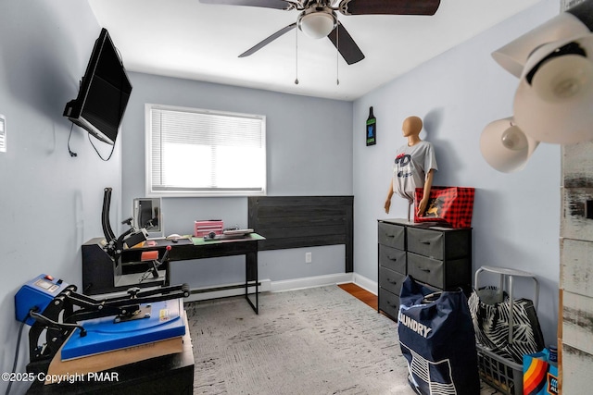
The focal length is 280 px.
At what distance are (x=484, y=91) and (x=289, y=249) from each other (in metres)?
2.57

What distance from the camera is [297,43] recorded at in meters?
2.34

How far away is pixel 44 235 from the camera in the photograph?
1185 mm

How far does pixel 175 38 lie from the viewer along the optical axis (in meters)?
2.28

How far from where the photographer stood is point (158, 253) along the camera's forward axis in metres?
2.31

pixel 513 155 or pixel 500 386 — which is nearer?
pixel 513 155

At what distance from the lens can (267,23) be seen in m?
2.08

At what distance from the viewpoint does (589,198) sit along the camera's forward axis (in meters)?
1.10

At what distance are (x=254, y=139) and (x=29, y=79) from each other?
2.38 meters

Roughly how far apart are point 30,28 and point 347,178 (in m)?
3.32

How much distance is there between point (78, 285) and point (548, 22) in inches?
88.7

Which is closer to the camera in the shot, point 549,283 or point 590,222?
point 590,222

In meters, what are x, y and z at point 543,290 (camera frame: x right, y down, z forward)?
(1.62, 0.61, 1.83)

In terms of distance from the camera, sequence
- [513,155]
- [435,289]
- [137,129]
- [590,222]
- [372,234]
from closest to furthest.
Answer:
[513,155] → [590,222] → [435,289] → [137,129] → [372,234]

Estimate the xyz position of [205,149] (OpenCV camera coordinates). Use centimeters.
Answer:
(-104, -55, 318)

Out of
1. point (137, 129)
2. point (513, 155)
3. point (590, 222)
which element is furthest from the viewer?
point (137, 129)

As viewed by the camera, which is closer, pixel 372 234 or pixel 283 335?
pixel 283 335

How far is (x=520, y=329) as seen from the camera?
5.59 feet

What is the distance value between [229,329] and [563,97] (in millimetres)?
2654

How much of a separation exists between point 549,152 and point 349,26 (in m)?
1.62

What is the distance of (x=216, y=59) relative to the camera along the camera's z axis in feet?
8.66

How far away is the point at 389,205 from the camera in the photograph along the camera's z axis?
3092mm

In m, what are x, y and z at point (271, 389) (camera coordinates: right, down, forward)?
(-0.16, 1.22, 1.76)
